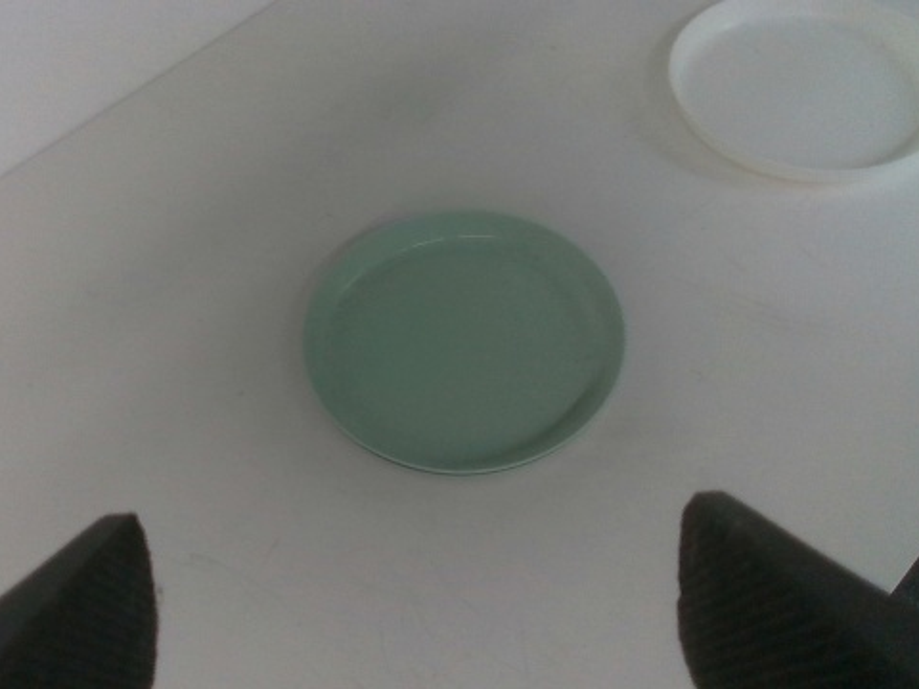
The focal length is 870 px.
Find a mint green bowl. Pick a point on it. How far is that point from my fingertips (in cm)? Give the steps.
Where the fingertips would meet: at (422, 570), depth ≈ 11.9 cm
Mint green bowl: at (464, 324), depth ≈ 53.7 cm
Forward = object depth - fingertip depth = 53.7 - 11.9 = 41.8 cm
Right of the fingertips ≈ 4.0 cm
Down from the fingertips ≈ -4.4 cm
Straight-line distance = √(forward² + right² + down²) = √(41.8² + 4.0² + (-4.4)²) = 42.2 cm
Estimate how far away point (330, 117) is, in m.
0.680
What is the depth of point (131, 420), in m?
0.520
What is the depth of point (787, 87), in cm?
62.8
